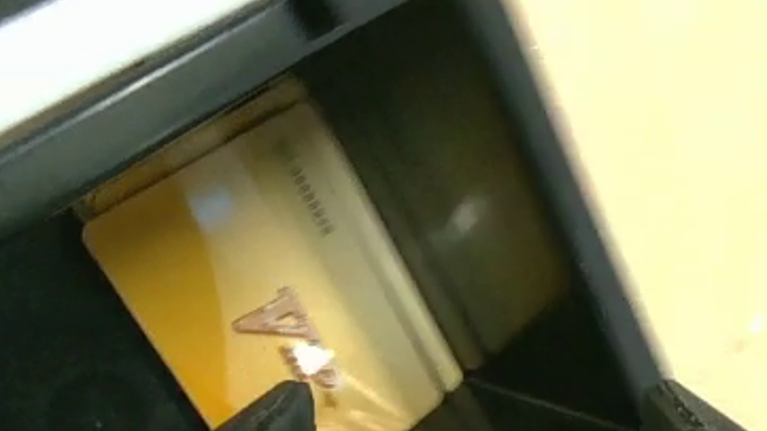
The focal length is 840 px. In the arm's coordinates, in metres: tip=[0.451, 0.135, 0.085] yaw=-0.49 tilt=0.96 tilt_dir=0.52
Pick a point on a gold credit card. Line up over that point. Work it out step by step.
Gold credit card: pixel (253, 264)
Spot straight below the gripper: (319, 348)
Gap right in the picture ≈ -0.015 m
Gap up in the picture ≈ 0.022 m
Picture right, in the arm's axes = (cos(yaw), sin(yaw)) = (cos(-0.49), sin(-0.49)) = (0.882, -0.471)
Picture up, in the arm's axes = (-sin(yaw), cos(yaw)) = (0.471, 0.882)
Move = gap right × picture right + gap up × picture up = -0.015 × (0.882, -0.471) + 0.022 × (0.471, 0.882) = (-0.003, 0.026) m
Goal = tip + move = (0.451, 0.135) + (-0.003, 0.026) = (0.448, 0.161) m
Distance to move = √((-0.003)² + 0.026²) = 0.026 m
Lined up already (within 0.02 m)? 0.026 ≥ 0.02, so no
